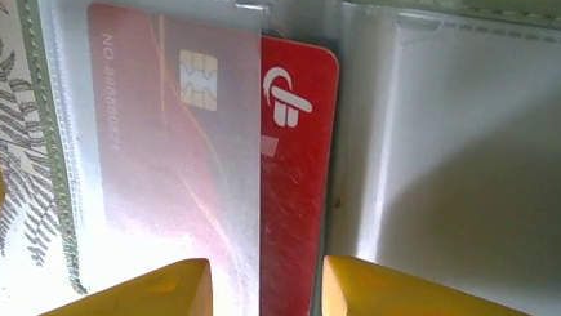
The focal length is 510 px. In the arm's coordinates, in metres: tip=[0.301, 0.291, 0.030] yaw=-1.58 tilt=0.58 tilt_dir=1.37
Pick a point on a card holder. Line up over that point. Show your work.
Card holder: at (503, 136)
Spot straight below the gripper: (290, 257)
Error right in the picture ≈ 0.034 m
Error up in the picture ≈ 0.032 m
Picture right, in the arm's axes = (cos(yaw), sin(yaw)) = (cos(-1.58), sin(-1.58)) = (-0.009, -1.000)
Picture up, in the arm's axes = (-sin(yaw), cos(yaw)) = (1.000, -0.009)
Move = error right * picture right + error up * picture up = 0.034 * (-0.009, -1.000) + 0.032 * (1.000, -0.009) = (0.032, -0.034) m
Target = tip + move = (0.301, 0.291) + (0.032, -0.034) = (0.333, 0.257) m
Distance to move = sqrt(0.032^2 + (-0.034)^2) = 0.047 m
Lined up to begin with (within 0.02 m)? 0.047 >= 0.02, so no
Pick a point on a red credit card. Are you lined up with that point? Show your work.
Red credit card: at (299, 74)
Spot straight below the gripper: (290, 257)
Error right in the picture ≈ 0.003 m
Error up in the picture ≈ 0.039 m
Picture right, in the arm's axes = (cos(yaw), sin(yaw)) = (cos(-1.58), sin(-1.58)) = (-0.009, -1.000)
Picture up, in the arm's axes = (-sin(yaw), cos(yaw)) = (1.000, -0.009)
Move = error right * picture right + error up * picture up = 0.003 * (-0.009, -1.000) + 0.039 * (1.000, -0.009) = (0.039, -0.003) m
Target = tip + move = (0.301, 0.291) + (0.039, -0.003) = (0.340, 0.288) m
Distance to move = sqrt(0.039^2 + (-0.003)^2) = 0.039 m
Lined up (within 0.02 m)? 0.039 >= 0.02, so no
